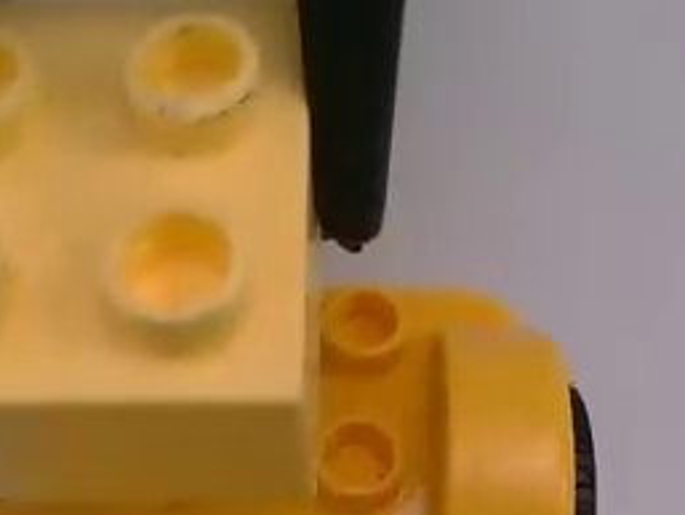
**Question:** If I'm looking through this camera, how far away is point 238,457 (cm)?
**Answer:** around 7.3 cm

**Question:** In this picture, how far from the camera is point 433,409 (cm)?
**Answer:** around 9.9 cm

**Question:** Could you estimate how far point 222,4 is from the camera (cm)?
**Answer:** around 8.7 cm

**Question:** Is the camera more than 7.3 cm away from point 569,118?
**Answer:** yes

